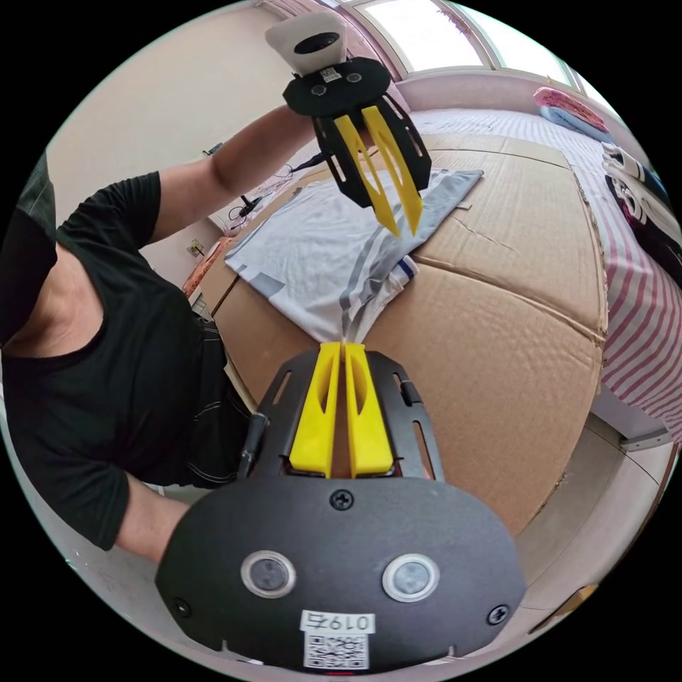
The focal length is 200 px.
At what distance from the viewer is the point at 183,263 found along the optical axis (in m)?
1.627

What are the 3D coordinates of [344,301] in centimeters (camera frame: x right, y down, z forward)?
(0.1, -6.9, 31.6)

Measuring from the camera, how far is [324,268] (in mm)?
390

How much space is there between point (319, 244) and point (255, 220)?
2.838 feet

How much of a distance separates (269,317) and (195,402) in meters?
0.254

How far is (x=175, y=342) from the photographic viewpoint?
32.1cm

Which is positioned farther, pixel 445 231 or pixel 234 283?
pixel 234 283

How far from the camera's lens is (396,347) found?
256 mm

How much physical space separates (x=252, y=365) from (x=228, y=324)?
240mm

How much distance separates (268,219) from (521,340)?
101.9 cm

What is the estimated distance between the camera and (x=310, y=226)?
529mm

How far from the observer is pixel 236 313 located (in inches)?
20.82

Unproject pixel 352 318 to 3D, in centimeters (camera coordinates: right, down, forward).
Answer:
(1.2, -3.8, 28.9)

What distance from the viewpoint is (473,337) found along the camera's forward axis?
0.208m

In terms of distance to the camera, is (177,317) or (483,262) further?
(177,317)

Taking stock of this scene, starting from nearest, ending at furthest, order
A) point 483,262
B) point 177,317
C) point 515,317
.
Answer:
1. point 515,317
2. point 483,262
3. point 177,317

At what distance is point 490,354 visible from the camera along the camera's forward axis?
19.1cm

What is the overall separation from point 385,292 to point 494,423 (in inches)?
8.65

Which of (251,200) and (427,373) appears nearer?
(427,373)

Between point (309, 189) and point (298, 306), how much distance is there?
74.5 centimetres

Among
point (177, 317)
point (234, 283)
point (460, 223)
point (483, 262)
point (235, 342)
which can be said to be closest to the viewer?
point (483, 262)

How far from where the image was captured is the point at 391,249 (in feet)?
0.952

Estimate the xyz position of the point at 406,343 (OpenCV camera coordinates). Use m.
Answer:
(0.081, -0.001, 0.251)
